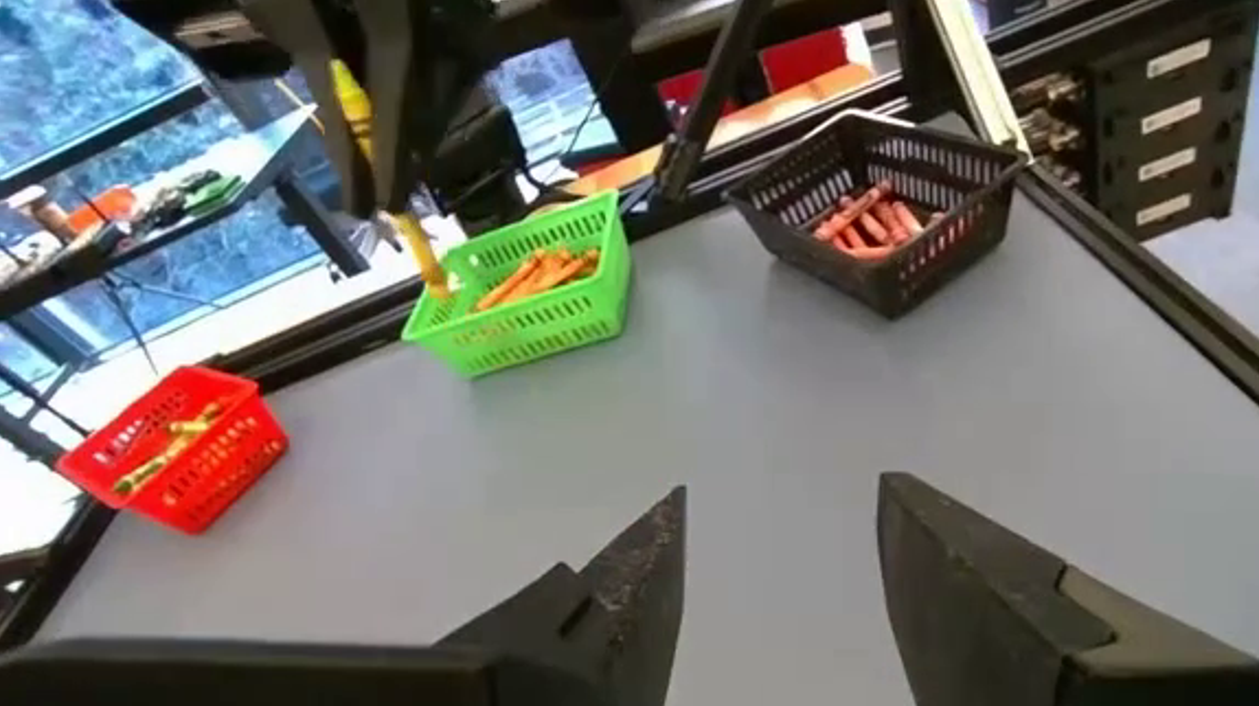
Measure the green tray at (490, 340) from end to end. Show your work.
True span: about 16.3 cm
Endpoints: (405, 332), (627, 258)
Span in the image = sqrt((627 - 405)^2 + (332 - 258)^2) = 234 px
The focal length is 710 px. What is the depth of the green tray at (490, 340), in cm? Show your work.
Distance = focal length * true span / span in the image = 710 * 16.3 / 234 = 49.5 cm
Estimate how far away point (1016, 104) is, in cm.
55.0
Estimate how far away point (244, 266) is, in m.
3.17
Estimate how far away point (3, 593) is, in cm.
51.1
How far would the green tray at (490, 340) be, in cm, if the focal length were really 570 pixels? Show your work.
Distance = focal length * true span / span in the image = 570 * 16.3 / 234 = 39.7 cm
